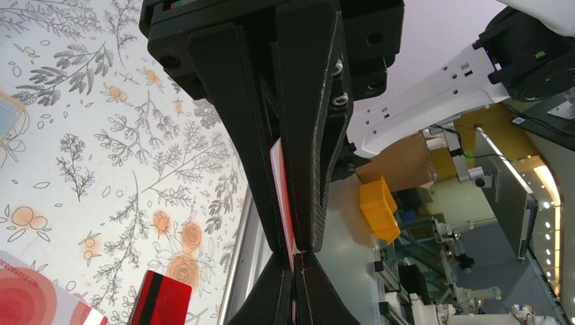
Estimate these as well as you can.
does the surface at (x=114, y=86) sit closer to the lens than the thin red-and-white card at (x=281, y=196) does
No.
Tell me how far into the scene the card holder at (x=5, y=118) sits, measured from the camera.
It's about 202 millimeters away.
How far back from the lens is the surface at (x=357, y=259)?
I'd say 720 millimeters.
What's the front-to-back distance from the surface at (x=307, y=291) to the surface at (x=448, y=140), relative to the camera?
I'd say 796 millimeters.
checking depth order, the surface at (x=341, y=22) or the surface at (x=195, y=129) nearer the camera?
I'd say the surface at (x=341, y=22).
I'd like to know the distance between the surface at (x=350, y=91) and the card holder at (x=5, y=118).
Looks like 235 millimeters.
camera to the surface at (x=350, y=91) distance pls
I'd say 130 millimeters.
